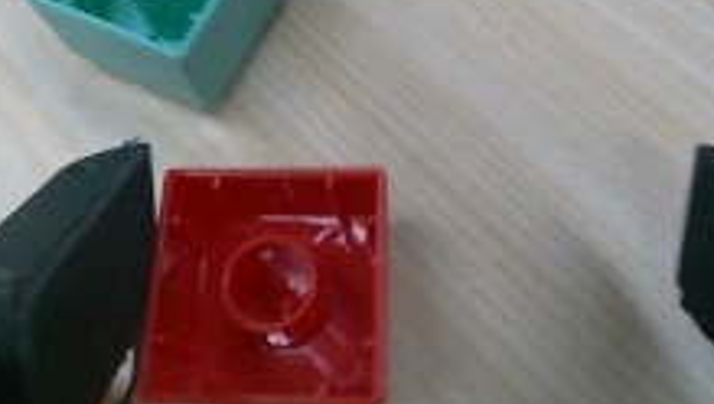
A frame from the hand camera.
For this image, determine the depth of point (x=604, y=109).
0.125 m
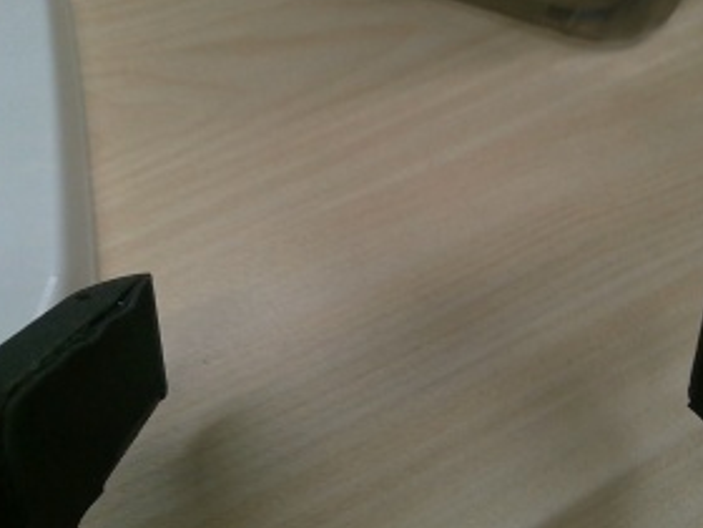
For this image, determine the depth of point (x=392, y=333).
0.118 m
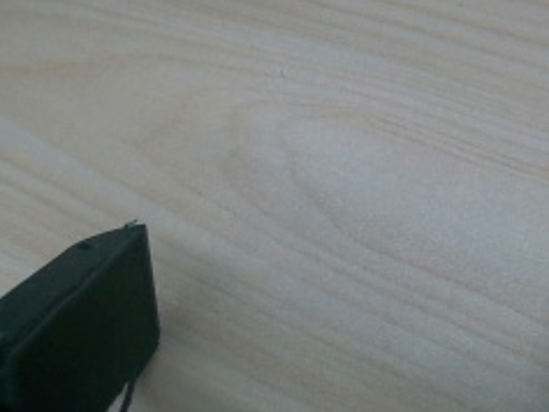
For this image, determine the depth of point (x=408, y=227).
0.105 m
